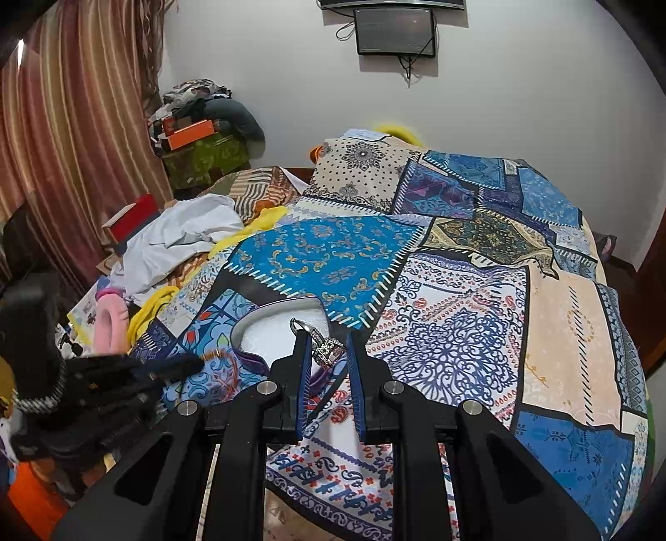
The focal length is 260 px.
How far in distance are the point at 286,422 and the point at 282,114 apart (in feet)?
5.698

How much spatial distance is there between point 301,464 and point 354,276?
22.8 centimetres

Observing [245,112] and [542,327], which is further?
[245,112]

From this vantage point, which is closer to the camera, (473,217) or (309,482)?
(309,482)

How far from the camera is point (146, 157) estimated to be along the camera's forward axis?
129.9 cm

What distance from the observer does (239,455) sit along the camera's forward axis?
4.8 cm

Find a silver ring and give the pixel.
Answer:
(327, 352)

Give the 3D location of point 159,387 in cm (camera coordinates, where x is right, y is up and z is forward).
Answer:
(-10.8, -7.3, 13.1)

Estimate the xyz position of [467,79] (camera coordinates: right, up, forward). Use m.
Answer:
(0.727, 0.998, 0.870)

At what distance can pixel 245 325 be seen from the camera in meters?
0.251

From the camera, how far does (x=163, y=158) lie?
1.348 meters

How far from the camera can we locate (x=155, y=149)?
1.294 m

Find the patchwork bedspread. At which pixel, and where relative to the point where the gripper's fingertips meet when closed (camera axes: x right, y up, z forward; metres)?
(458,316), offset (0.137, -0.006, 0.109)

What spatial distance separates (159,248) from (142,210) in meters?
0.495

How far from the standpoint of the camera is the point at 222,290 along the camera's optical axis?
12.98 inches

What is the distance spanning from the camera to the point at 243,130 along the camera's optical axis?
1.429 meters

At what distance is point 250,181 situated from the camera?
1034 millimetres

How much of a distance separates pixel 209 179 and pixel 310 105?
756 millimetres

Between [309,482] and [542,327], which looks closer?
[309,482]
